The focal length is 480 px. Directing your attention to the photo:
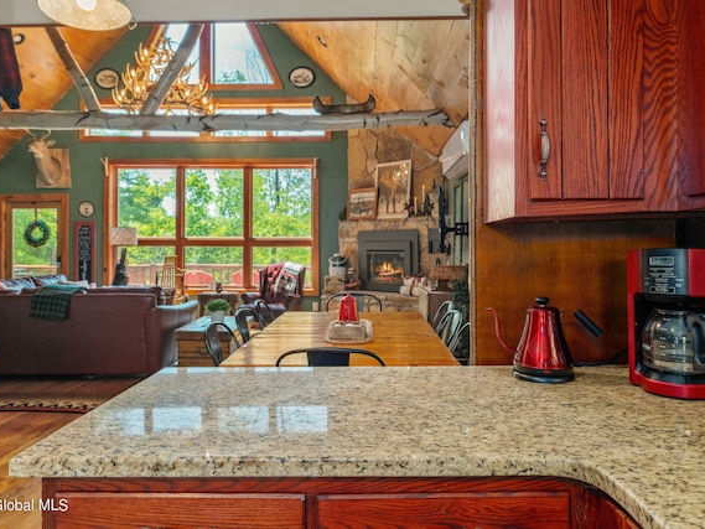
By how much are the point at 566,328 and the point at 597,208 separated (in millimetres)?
403

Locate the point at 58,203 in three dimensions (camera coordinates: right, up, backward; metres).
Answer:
(-4.79, 0.99, -7.70)

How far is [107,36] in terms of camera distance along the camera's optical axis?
7.34 metres

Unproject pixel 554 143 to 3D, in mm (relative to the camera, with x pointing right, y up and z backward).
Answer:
(446, 269, -1079)

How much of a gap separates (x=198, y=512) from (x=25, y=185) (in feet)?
28.8

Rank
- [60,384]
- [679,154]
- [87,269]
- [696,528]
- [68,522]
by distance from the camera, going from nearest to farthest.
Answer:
1. [696,528]
2. [68,522]
3. [679,154]
4. [60,384]
5. [87,269]

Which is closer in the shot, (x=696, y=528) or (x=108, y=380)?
(x=696, y=528)

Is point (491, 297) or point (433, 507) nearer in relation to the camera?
point (433, 507)

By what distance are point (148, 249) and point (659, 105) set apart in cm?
791

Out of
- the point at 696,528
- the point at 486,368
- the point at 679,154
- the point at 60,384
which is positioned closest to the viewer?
the point at 696,528

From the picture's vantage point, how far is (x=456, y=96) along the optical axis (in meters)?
4.36

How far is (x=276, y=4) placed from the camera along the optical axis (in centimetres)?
209

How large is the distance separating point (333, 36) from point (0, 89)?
4.42 m

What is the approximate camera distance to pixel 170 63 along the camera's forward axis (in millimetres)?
4791

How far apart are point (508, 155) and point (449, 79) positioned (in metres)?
3.41

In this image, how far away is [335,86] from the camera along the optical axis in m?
7.75

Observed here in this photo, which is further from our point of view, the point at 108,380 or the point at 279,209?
the point at 279,209

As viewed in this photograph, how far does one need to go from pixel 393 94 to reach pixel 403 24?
63.3 inches

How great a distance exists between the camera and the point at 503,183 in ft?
3.89

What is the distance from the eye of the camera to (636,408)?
100 centimetres

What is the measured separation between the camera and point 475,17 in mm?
1390

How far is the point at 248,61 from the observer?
7866mm

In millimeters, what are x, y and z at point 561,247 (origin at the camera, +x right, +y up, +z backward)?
(583, 48, -1360)
